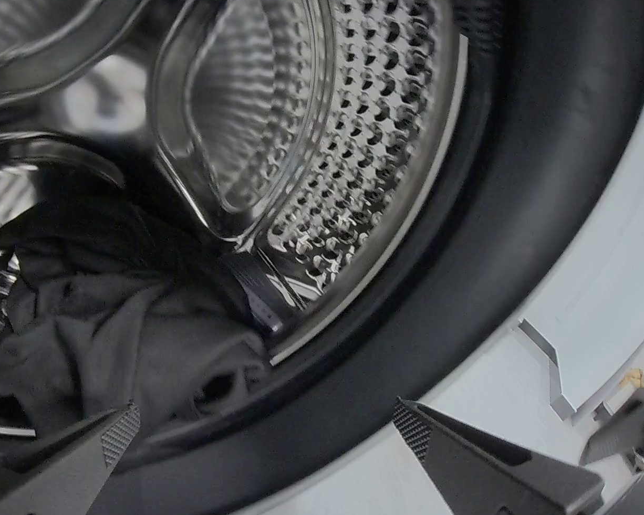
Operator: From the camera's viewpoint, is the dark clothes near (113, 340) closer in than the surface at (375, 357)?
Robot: Yes.
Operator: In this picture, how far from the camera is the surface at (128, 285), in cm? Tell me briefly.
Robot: Estimated at 13 cm.
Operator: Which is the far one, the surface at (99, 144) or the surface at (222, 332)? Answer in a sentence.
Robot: The surface at (99, 144) lies farther out.
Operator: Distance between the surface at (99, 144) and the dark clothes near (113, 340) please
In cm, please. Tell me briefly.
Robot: Roughly 18 cm.
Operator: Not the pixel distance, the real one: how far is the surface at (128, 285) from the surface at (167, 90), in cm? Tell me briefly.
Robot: Close to 17 cm.
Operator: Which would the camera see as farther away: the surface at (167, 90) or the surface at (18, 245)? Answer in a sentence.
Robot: It would be the surface at (167, 90).
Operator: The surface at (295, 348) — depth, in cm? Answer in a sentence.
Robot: It's roughly 17 cm from the lens.
